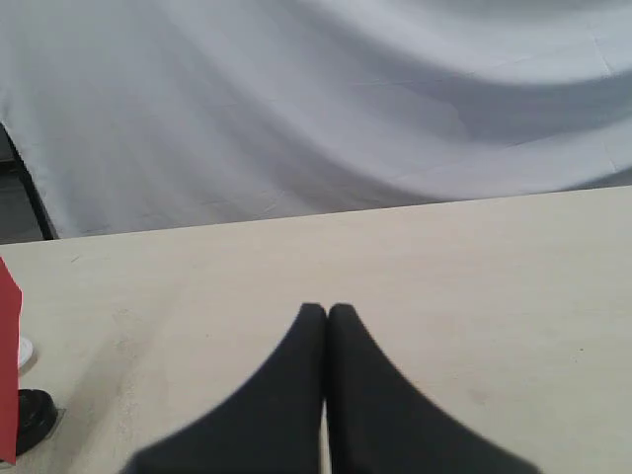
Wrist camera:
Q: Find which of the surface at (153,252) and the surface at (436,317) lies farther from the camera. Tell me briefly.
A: The surface at (153,252) is the farther one.
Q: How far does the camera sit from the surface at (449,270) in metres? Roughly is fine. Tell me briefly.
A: It's about 0.56 m away.
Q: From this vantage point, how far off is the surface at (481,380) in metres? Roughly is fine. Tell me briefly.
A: Maybe 0.40 m.
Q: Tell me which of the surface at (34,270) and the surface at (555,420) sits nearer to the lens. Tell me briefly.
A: That's the surface at (555,420).
